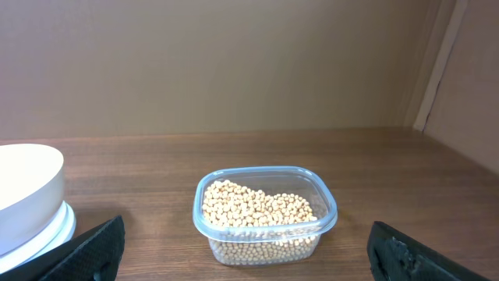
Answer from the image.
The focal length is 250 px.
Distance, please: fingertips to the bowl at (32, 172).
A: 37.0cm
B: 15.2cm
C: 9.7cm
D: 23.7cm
A: 37.0cm
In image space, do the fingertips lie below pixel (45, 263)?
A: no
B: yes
A: no
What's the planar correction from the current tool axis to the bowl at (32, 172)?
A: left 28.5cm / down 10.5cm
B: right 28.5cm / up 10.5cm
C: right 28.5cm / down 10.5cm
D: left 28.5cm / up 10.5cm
A: left 28.5cm / down 10.5cm
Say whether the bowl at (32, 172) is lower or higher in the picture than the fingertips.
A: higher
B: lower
A: higher
